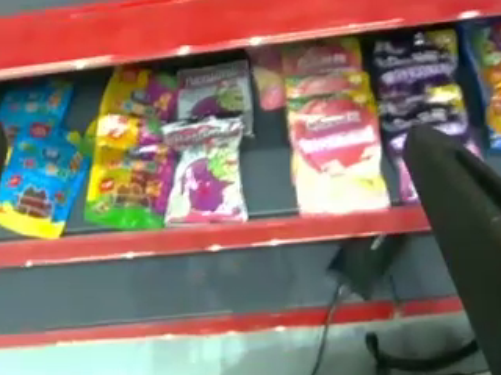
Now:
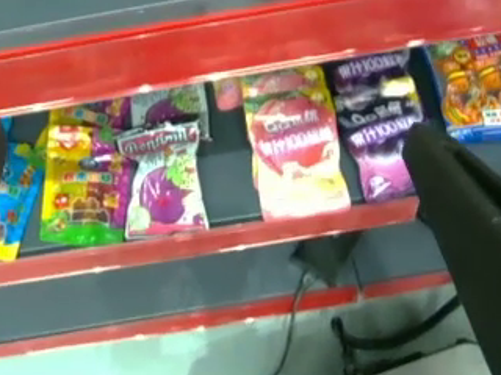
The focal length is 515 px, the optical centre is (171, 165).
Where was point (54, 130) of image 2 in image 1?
[103, 120]
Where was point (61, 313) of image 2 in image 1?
[97, 306]
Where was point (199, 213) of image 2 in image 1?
[238, 204]
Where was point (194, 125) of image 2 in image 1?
[238, 121]
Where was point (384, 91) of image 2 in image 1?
[428, 98]
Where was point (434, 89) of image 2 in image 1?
[479, 96]
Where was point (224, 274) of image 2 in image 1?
[259, 279]
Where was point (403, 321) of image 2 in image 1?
[441, 344]
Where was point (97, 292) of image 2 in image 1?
[133, 289]
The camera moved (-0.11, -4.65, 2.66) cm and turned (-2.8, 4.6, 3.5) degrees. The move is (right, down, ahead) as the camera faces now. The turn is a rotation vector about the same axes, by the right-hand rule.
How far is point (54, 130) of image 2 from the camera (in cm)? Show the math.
Same point in image 1: (103, 120)
Lens distortion: small
Without the rotation = (103, 120) rotated by (2.8, -4.6, -3.5) degrees = (56, 99)
Disparity in y = 99 − 130 = -31 px
Pixels from centre = 99 − 165 = -66 px
Depth = (focal length × move down − pixels from centre × move ahead) ÷ disparity = (515 × (-4.65) − (-66) × 2.66) ÷ (-31) = (-2394.75 − (-175.56)) ÷ (-31) = -2219.19 ÷ (-31) = 71.6 cm
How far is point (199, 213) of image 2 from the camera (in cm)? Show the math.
Same point in image 1: (238, 204)
Lens distortion: small
Without the rotation = (238, 204) rotated by (2.8, -4.6, -3.5) degrees = (198, 176)
Disparity in y = 176 − 213 = -37 px
Pixels from centre = 176 − 165 = 11 px
Depth = (focal length × move down − pixels from centre × move ahead) ÷ disparity = (515 × (-4.65) − 11 × 2.66) ÷ (-37) = (-2394.75 − 29.26) ÷ (-37) = -2424.01 ÷ (-37) = 65.5 cm
